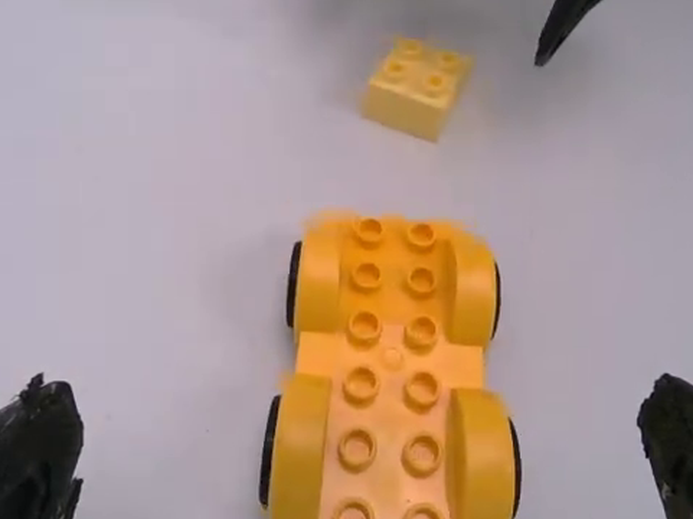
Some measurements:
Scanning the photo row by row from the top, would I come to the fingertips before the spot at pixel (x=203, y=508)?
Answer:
Yes
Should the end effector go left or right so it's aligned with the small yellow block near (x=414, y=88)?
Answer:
Right
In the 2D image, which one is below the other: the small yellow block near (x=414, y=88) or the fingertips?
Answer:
The fingertips
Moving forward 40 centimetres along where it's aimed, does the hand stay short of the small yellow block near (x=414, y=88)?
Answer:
No
